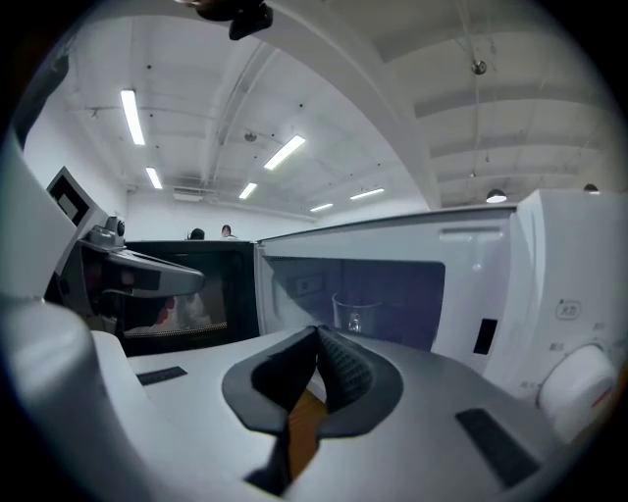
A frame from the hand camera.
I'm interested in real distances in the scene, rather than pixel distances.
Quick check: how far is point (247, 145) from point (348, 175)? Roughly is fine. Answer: 3.6 m
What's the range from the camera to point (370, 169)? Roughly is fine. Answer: 4.9 m
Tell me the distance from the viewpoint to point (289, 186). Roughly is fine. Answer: 6.0 m
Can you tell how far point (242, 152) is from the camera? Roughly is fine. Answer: 3.4 m
